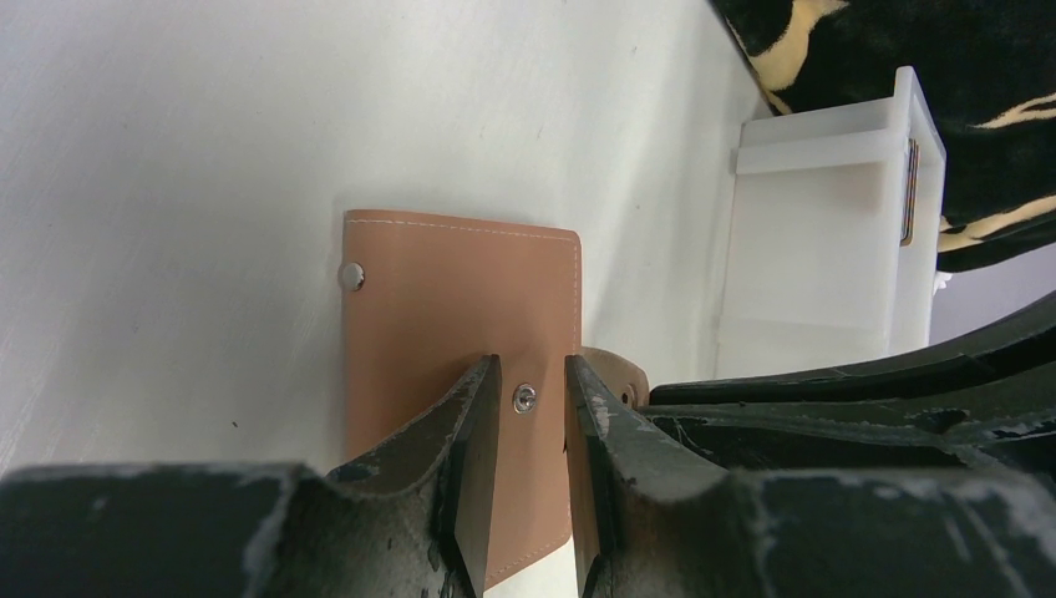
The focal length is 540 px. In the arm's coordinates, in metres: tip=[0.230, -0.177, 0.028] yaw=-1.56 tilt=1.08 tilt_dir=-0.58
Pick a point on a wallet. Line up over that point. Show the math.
Wallet: at (460, 293)
Spot straight below the gripper: (511, 364)
Offset right in the image ~ -0.019 m
Offset up in the image ~ 0.021 m
Image right, in the arm's axes = (cos(yaw), sin(yaw)) = (cos(-1.56), sin(-1.56)) = (0.011, -1.000)
Image up, in the arm's axes = (-sin(yaw), cos(yaw)) = (1.000, 0.011)
Move = offset right * image right + offset up * image up = -0.019 * (0.011, -1.000) + 0.021 * (1.000, 0.011) = (0.021, 0.019) m
Goal = tip + move = (0.230, -0.177) + (0.021, 0.019) = (0.251, -0.158) m
Distance to move = sqrt(0.021**2 + 0.019**2) = 0.028 m
Lined up to begin with (within 0.02 m)? 0.028 >= 0.02, so no
